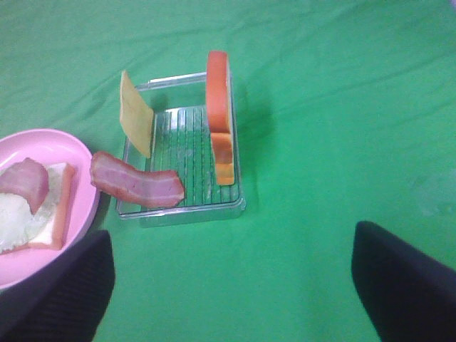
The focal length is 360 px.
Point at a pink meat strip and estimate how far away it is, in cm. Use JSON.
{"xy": [159, 188], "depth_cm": 40.9}
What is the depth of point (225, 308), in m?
0.346
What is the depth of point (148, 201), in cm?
40.3
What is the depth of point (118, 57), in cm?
57.5
